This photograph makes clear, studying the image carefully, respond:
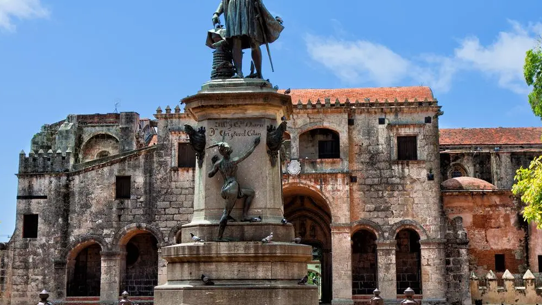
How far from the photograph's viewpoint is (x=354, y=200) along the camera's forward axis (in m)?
34.2

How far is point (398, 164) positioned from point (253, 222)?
77.0 feet

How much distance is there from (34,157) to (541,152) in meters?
28.4

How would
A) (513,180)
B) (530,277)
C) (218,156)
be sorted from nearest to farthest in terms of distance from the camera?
1. (218,156)
2. (530,277)
3. (513,180)

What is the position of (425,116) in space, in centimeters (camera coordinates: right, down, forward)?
(710, -165, 3462)

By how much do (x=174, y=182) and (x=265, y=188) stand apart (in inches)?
934

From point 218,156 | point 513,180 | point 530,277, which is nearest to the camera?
point 218,156

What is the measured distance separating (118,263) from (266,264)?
24.7m

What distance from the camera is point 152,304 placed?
33.8 meters

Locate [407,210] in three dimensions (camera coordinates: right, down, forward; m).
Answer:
(6.15, 2.60, 33.90)

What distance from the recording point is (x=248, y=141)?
39.6 ft

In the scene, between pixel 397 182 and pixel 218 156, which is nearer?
pixel 218 156

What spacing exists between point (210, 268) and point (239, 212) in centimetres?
100

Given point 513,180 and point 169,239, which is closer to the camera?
point 169,239

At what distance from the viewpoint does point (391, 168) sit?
3428 cm

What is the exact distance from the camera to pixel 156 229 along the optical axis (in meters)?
34.9

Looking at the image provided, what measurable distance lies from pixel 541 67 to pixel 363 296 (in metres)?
15.0

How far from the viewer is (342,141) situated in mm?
34573

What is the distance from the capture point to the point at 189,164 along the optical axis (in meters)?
35.4

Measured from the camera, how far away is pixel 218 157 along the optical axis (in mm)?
11999

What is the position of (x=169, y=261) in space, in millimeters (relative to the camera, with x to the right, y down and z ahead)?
(-1599, 1719, 11811)

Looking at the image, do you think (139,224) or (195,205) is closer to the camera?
(195,205)

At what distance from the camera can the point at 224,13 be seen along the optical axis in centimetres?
1314
